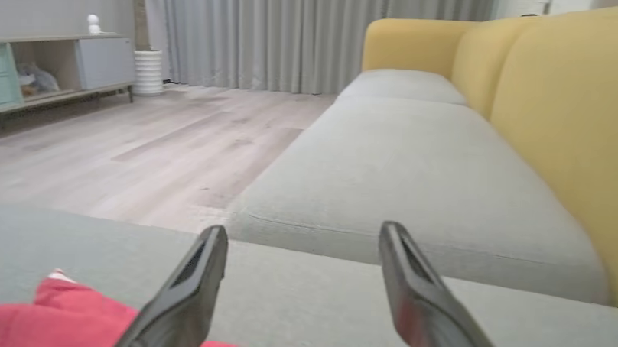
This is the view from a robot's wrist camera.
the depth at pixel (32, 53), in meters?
2.432 m
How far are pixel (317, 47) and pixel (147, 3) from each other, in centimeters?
156.5 cm
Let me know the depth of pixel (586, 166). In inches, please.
26.0 in
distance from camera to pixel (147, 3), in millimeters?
3439 mm
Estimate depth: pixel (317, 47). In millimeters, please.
3599 mm
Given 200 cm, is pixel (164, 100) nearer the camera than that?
nope
